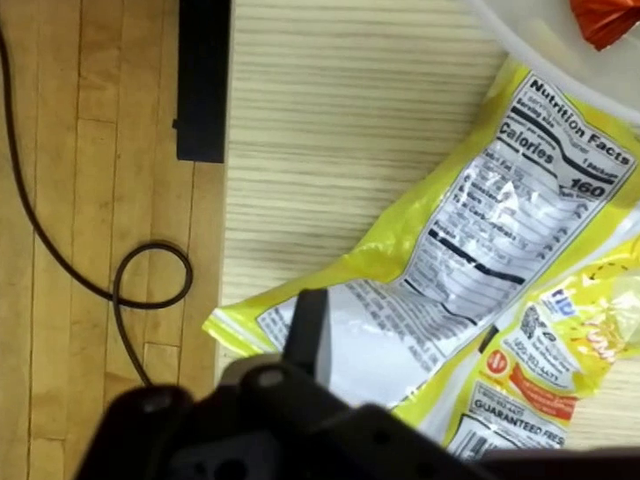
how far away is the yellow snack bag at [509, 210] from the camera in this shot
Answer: 7.8 inches.
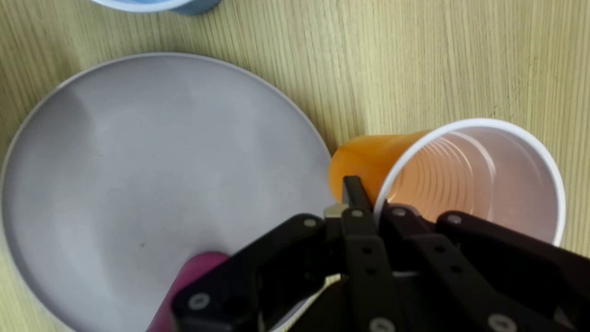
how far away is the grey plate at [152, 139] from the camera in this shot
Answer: 10.6 inches.
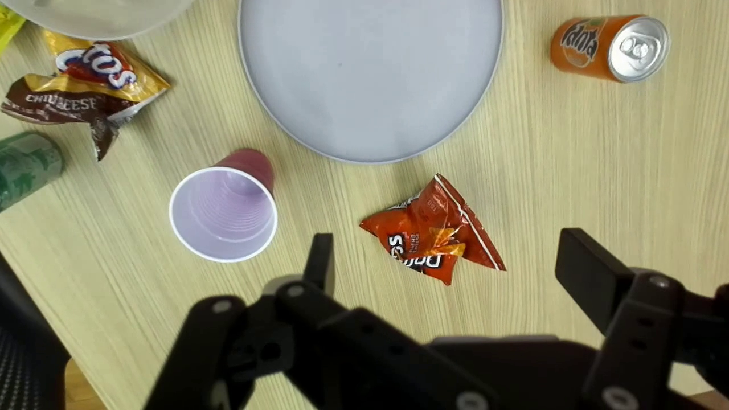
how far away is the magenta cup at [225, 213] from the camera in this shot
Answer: 16.6 inches.
